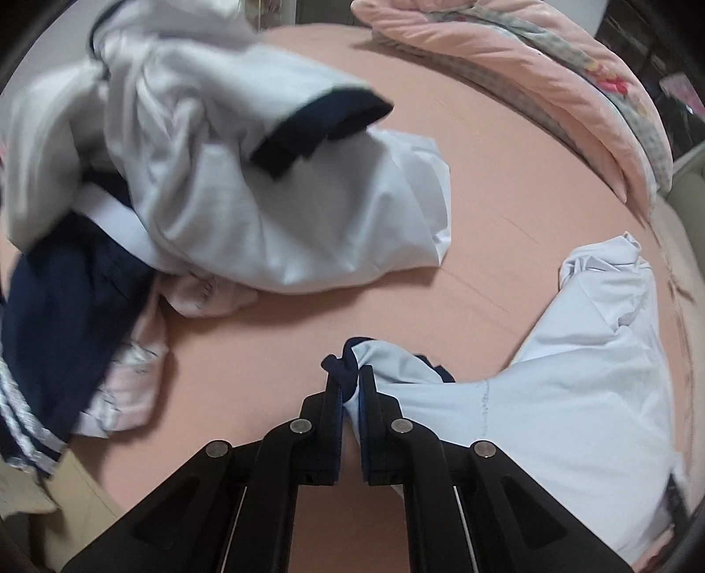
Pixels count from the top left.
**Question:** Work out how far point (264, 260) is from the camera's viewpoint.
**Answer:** That's 12.1 cm.

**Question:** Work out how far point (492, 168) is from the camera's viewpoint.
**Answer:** That's 27.6 cm.

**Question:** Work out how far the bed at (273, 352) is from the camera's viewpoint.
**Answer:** That's 15.5 cm.

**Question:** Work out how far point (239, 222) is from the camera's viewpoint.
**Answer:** That's 10.8 cm.

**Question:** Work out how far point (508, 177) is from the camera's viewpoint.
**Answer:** That's 27.4 cm.

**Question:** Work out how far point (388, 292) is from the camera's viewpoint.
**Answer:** That's 18.2 cm.

